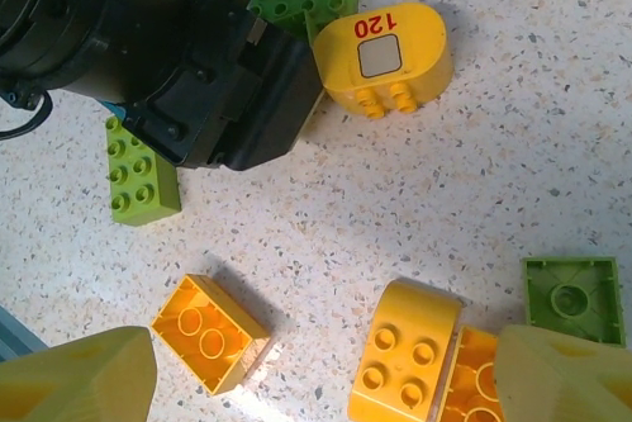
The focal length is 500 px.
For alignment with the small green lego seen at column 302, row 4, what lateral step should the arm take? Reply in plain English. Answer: Close to 1.0 centimeters left.
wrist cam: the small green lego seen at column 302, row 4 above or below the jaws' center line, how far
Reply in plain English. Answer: 3.3 centimeters up in the tool frame.
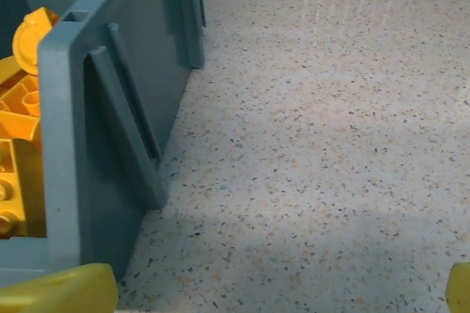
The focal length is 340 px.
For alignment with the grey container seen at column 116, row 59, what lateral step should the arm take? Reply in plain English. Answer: Close to 6.1 centimeters left.
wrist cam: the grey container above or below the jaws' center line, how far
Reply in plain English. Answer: 5.0 centimeters up in the tool frame.
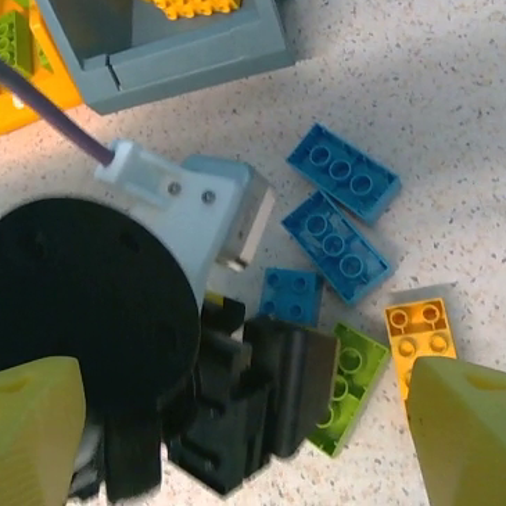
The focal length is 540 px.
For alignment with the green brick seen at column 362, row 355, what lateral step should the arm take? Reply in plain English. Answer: Close to 6.6 centimeters right.
